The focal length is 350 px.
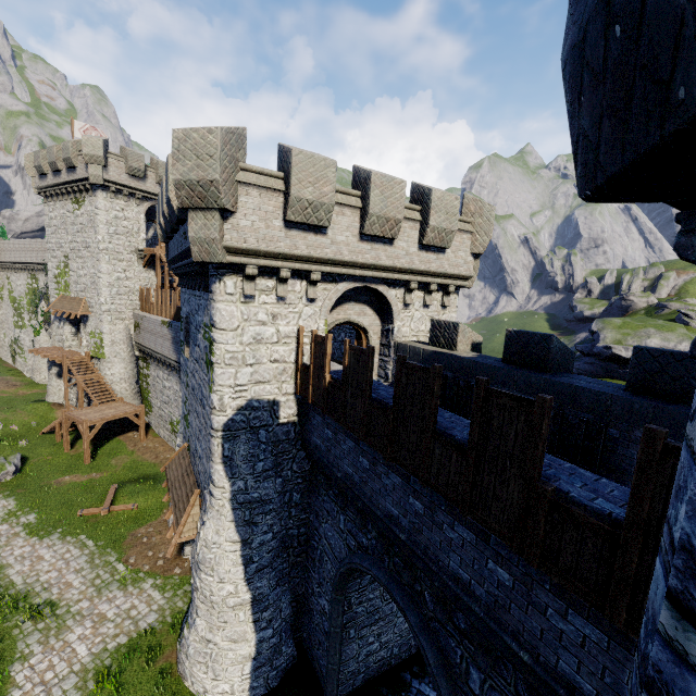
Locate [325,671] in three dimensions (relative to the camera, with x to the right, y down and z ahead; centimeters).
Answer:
(-71, 1036, 1115)

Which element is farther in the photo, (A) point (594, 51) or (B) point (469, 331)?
(B) point (469, 331)

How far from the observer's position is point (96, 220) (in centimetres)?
2784

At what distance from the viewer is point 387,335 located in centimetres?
1343

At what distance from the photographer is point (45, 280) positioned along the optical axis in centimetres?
3912

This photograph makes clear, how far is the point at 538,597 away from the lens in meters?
4.75

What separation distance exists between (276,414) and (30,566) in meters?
15.3

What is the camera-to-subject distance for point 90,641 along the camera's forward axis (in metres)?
12.9

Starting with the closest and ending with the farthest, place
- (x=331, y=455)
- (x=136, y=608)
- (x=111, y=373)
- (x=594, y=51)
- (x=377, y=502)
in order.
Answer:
1. (x=594, y=51)
2. (x=377, y=502)
3. (x=331, y=455)
4. (x=136, y=608)
5. (x=111, y=373)

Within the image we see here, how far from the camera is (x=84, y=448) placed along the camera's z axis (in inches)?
953

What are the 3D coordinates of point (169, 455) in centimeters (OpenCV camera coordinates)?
(-1345, 806, 2617)

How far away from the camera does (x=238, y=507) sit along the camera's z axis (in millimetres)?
10969

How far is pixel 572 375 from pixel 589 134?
8622 millimetres

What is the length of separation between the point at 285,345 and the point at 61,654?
45.2 ft

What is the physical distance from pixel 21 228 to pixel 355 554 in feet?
343

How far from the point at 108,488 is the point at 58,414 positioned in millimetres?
15234

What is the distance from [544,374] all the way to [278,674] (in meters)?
13.2

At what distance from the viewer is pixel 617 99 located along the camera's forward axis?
129cm

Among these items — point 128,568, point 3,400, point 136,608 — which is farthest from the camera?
point 3,400

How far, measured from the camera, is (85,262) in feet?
96.2

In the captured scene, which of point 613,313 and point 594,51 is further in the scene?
point 613,313

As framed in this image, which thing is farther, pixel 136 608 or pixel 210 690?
pixel 136 608

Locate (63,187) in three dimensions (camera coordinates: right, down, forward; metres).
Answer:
(-23.74, -13.39, 29.05)
